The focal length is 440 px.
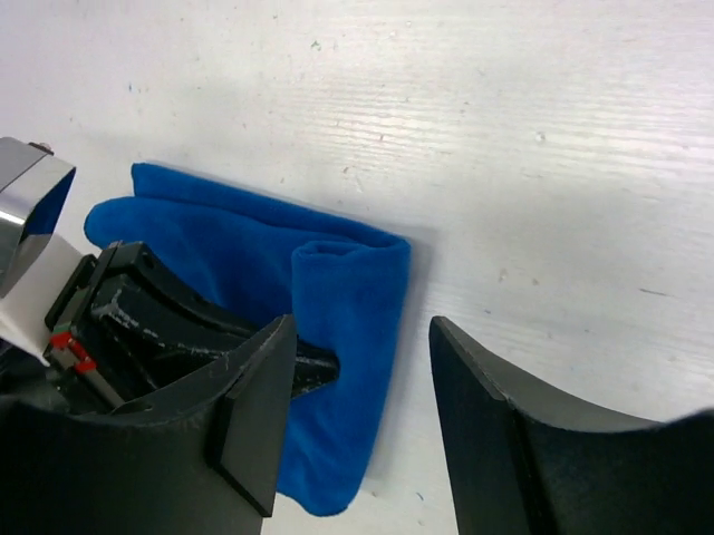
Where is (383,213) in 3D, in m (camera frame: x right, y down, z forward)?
(0.009, -0.033, 0.237)

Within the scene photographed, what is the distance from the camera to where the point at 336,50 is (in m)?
0.232

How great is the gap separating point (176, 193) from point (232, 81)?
82 mm

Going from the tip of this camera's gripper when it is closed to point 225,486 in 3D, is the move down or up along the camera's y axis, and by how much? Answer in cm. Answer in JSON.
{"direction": "down", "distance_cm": 2.0}

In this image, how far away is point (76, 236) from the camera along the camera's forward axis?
0.371 meters

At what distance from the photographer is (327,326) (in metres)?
0.228

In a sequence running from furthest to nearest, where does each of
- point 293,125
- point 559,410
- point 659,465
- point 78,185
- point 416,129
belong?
point 78,185
point 293,125
point 416,129
point 559,410
point 659,465

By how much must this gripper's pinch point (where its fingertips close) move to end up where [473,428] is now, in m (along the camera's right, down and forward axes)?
(0.024, 0.014, -0.058)

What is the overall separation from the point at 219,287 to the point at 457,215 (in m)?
0.153

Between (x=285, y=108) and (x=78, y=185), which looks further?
(x=78, y=185)

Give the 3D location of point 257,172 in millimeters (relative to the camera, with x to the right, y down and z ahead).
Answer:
(-67, -63, 271)

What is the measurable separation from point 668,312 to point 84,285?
0.256 meters

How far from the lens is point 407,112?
221mm

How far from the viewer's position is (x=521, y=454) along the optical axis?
0.063 metres

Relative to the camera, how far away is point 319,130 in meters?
0.246

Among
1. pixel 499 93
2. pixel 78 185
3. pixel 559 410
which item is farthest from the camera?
pixel 78 185

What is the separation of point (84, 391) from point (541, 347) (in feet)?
0.664

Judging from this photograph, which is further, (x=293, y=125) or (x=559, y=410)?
(x=293, y=125)

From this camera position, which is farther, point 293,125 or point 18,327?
point 293,125

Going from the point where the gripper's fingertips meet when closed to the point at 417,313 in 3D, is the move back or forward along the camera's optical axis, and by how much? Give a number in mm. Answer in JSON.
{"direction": "forward", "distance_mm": 88}

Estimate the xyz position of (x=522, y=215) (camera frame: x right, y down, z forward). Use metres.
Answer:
(0.073, -0.028, 0.205)

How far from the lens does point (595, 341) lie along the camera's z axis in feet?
0.655

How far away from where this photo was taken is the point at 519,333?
21.5cm

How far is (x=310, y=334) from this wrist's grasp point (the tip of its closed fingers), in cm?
8.9

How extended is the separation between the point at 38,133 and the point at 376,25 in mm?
323

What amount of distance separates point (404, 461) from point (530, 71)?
217 millimetres

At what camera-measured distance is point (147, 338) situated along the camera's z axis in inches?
7.16
